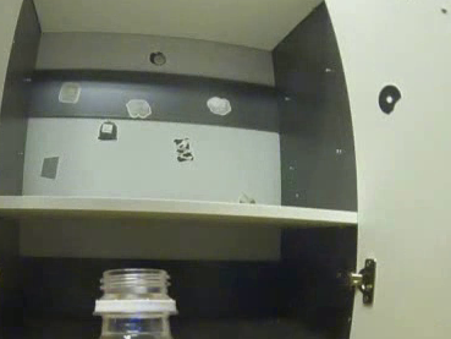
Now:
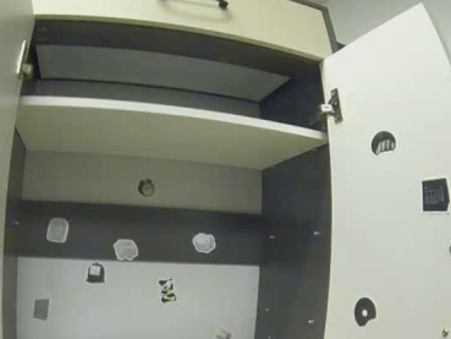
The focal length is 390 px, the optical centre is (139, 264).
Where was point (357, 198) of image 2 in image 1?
[353, 15]
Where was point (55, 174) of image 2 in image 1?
[69, 49]
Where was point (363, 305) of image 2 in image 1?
[386, 92]
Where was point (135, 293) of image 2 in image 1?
[149, 151]
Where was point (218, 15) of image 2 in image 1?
out of view
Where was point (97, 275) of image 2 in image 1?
[109, 133]
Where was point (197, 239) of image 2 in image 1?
[211, 102]
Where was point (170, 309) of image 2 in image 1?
[188, 169]
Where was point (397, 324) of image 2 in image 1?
[423, 95]
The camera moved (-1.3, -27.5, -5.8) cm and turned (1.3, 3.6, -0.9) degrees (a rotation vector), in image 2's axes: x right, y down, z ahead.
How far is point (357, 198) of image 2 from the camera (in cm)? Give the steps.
In image 1: (353, 15)
Lens distortion: too large to triangulate
Estimated depth ≈ 46.7 cm
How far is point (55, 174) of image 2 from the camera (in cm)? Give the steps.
In image 1: (69, 49)
Lens distortion: too large to triangulate
Estimated depth ≈ 70.2 cm
